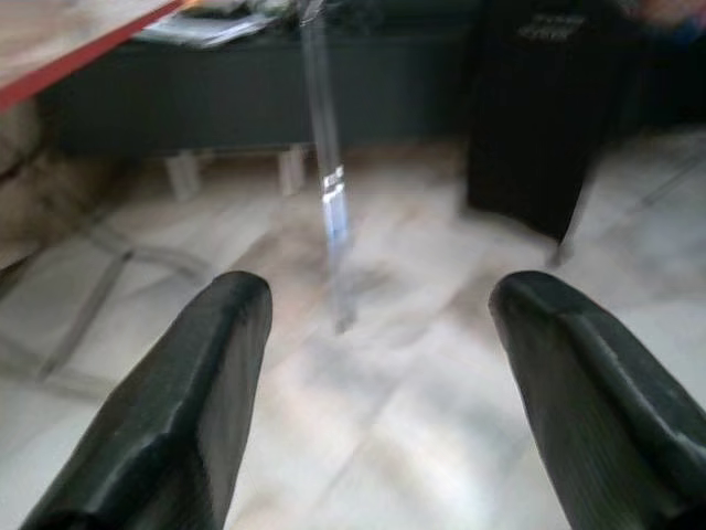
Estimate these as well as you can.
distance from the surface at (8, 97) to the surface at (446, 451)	882 mm
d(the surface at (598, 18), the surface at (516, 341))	1027 mm
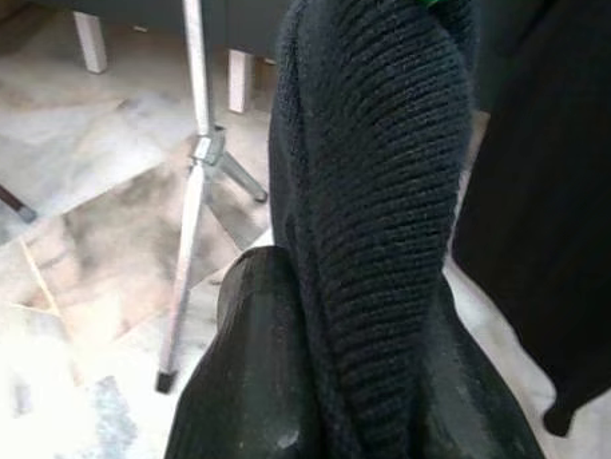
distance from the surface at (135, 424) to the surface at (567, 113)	705 mm
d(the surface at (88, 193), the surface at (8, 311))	288 mm
